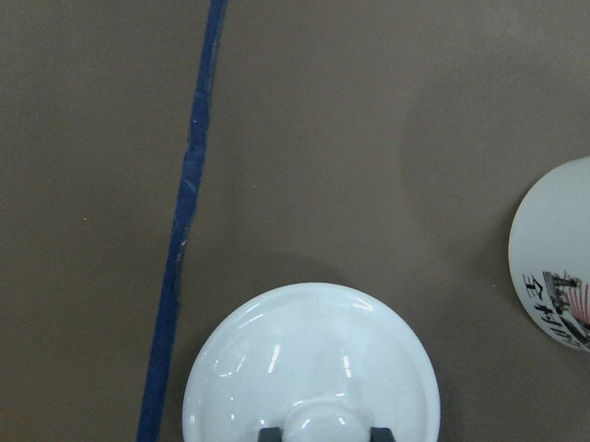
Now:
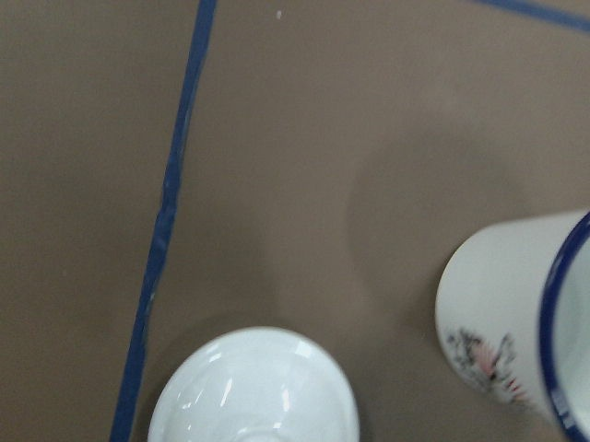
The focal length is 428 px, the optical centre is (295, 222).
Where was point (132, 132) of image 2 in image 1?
[155, 59]
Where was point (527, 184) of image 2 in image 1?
out of view
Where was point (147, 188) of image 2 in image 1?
[174, 122]
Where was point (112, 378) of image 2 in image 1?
[143, 335]
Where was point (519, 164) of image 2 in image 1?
out of view
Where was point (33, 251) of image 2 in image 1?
[51, 196]
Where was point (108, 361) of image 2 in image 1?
[137, 316]
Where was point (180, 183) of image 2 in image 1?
[210, 116]
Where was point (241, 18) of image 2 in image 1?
out of view
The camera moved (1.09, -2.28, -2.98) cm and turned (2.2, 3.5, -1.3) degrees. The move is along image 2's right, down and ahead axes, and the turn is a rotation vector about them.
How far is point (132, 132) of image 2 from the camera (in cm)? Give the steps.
Same point in image 1: (155, 59)
Lens distortion: small
Without the rotation = (155, 59) rotated by (-2.2, -3.5, 1.3) degrees = (131, 71)
Shift in y = 71 - 132 = -61 px
Pixels from centre = 71 - 222 = -151 px
Depth = (focal length · move down - pixels from centre · move ahead) / shift = (428 · (-2.28) - (-151) · (-2.98)) / (-61) = (-975.84 - 449.98) / (-61) = -1425.82 / (-61) = 23.4 cm
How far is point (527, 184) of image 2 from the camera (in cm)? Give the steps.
Same point in image 1: out of view, so can't triangulate
Estimated depth ≈ 26.4 cm
